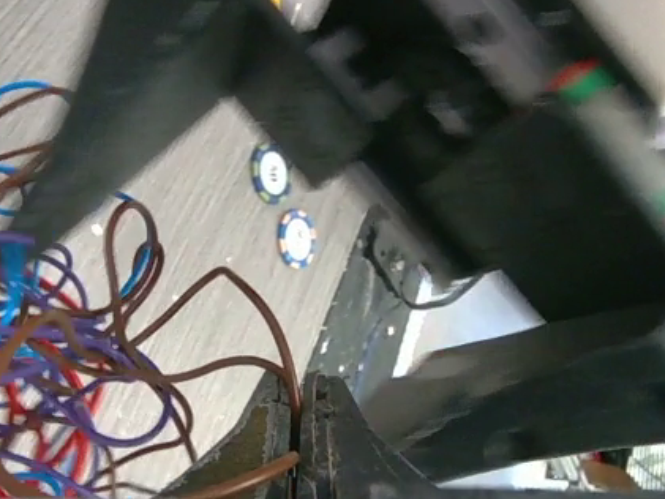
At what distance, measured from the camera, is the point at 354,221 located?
1.770ft

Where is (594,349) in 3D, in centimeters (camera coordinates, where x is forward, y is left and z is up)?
(11.0, -4.2, -1.6)

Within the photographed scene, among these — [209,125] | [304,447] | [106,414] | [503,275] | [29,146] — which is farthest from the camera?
[209,125]

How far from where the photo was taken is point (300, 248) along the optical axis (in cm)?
47.2

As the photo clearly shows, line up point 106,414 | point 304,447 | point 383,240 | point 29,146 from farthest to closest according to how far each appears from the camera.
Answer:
point 383,240
point 106,414
point 29,146
point 304,447

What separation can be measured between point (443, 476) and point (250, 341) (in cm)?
29.2

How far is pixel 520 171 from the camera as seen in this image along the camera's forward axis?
0.117 m

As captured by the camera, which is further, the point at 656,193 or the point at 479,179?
the point at 479,179

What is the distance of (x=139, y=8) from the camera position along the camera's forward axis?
0.427 ft

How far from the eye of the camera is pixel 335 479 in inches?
3.23

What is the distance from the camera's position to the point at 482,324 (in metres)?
0.744

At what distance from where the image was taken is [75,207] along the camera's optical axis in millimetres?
164

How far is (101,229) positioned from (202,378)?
106 mm

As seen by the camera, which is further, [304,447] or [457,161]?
[457,161]

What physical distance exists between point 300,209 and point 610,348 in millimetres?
379

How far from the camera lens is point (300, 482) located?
0.275ft

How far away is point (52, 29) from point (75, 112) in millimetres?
201

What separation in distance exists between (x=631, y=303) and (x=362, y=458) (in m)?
0.056

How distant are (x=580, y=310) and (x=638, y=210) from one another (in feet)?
0.094

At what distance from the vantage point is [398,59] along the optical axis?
0.131m

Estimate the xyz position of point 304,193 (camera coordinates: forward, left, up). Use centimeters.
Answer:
(48.2, 2.0, 3.8)

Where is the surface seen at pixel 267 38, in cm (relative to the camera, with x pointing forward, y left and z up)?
(14.2, 1.3, 4.3)

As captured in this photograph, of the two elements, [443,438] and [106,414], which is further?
[106,414]
